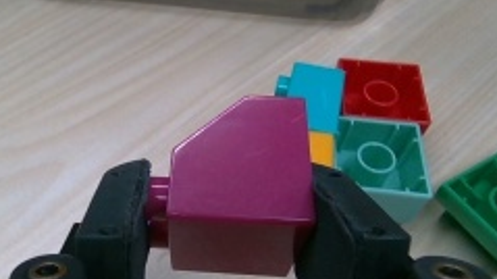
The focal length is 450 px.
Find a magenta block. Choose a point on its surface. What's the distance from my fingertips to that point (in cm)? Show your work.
Where the fingertips would meet: at (221, 207), depth ≈ 11.4 cm
Magenta block: at (240, 190), depth ≈ 9.0 cm
Ahead = object depth - fingertip depth = 9.0 - 11.4 = -2.4 cm
Right of the fingertips ≈ 0.2 cm
Down from the fingertips ≈ -0.5 cm
Total distance = √(ahead² + right² + down²) = √((-2.4)² + 0.2² + (-0.5)²) = 2.5 cm
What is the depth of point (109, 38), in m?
0.228
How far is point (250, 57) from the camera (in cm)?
21.8
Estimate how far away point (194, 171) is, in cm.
9.3
